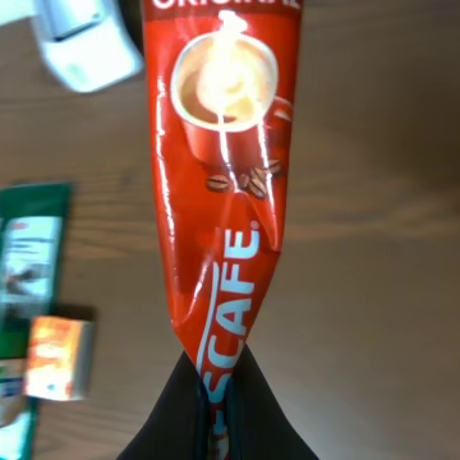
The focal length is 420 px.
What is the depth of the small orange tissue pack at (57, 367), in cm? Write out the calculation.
Actual span ≈ 7.3 cm
Edges: (54, 399), (62, 319)
Apparent span = √((62 - 54)² + (399 - 319)²) = 80 px
Depth = focal length · actual span / apparent span = 420 · 7.3 / 80 = 38.3 cm
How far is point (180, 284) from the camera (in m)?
0.073
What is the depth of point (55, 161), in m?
0.489
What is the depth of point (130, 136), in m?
0.459
